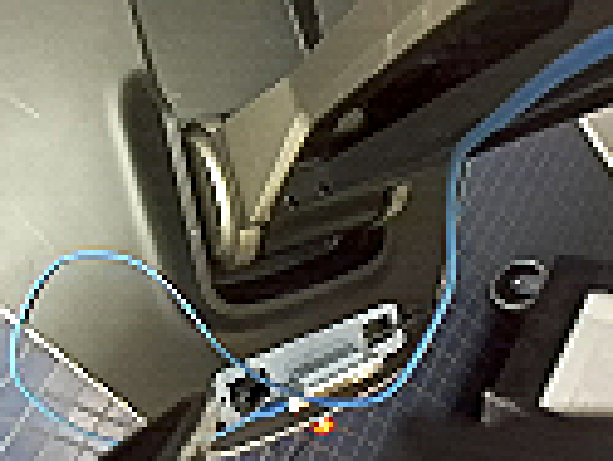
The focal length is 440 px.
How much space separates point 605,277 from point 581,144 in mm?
541

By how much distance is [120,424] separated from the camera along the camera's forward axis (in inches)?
25.79

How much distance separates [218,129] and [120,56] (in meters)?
0.129

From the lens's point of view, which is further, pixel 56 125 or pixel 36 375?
pixel 36 375

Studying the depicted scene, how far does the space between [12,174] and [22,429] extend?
462 millimetres

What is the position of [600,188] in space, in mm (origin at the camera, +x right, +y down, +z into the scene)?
(861, -121, 1366)

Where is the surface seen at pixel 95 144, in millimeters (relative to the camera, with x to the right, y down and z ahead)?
(-172, -70, 346)

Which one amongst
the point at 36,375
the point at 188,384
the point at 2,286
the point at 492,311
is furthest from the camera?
the point at 492,311

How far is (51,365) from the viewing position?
0.603 metres

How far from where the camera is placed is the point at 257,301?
386 millimetres

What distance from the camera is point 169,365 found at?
1.205 ft

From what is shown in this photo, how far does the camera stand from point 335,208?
37.5cm

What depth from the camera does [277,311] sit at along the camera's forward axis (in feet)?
1.370

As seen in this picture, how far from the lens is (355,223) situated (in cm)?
38.9

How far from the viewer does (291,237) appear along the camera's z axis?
35.6 cm

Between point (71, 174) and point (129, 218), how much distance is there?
5.7cm

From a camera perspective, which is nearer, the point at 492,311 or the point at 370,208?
the point at 370,208

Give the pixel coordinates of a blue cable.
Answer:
[115, 257]
